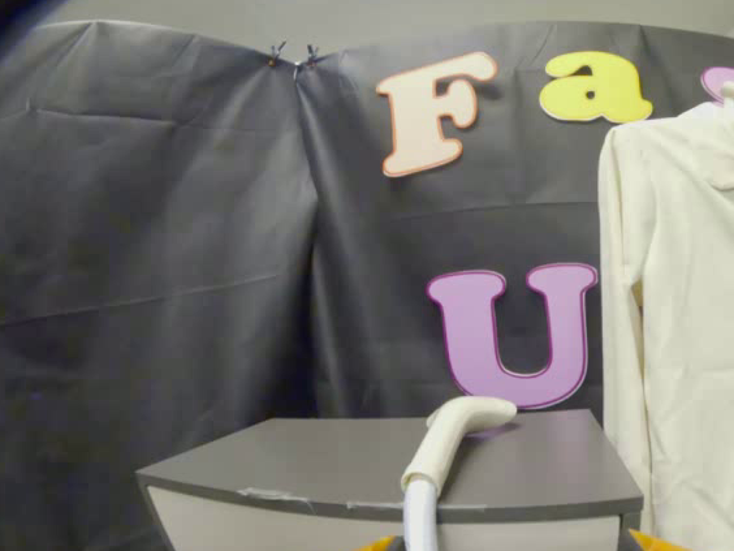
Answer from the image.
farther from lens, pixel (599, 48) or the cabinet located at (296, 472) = pixel (599, 48)
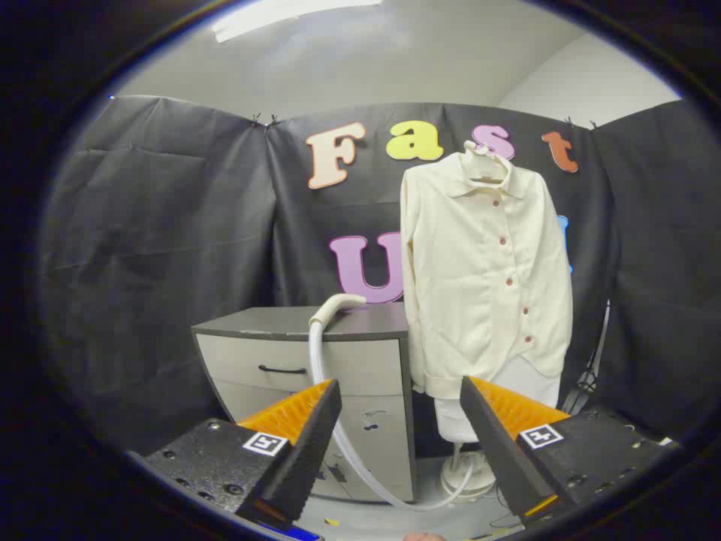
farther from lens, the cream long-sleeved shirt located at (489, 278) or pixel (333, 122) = pixel (333, 122)
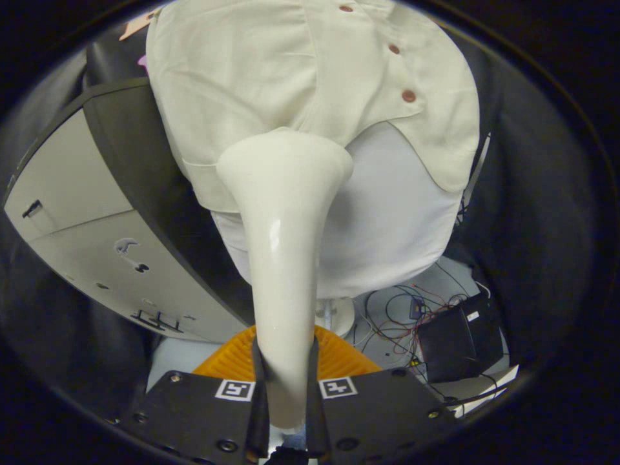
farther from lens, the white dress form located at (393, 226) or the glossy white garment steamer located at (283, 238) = white dress form
